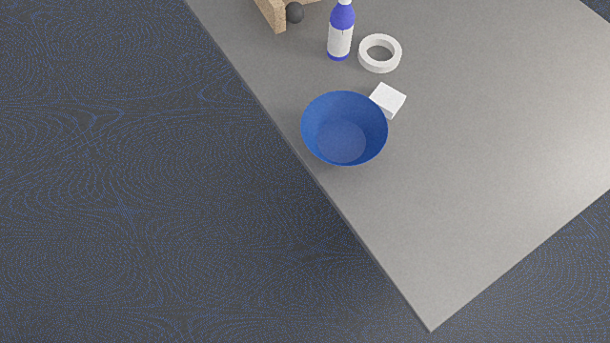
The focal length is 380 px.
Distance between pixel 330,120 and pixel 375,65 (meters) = 0.198 m
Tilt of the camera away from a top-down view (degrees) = 24 deg
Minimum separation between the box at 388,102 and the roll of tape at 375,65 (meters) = 0.052 m
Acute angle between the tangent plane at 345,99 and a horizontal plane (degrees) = 61 deg
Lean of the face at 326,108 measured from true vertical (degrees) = 31 deg
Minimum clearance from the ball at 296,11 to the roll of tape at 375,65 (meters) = 0.174 m
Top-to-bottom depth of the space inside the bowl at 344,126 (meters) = 0.065 m
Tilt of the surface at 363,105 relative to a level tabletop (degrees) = 61 deg
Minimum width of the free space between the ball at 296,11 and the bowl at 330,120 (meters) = 0.282 m
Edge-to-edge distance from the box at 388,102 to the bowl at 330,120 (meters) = 0.042 m
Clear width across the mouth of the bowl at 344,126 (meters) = 0.194 m
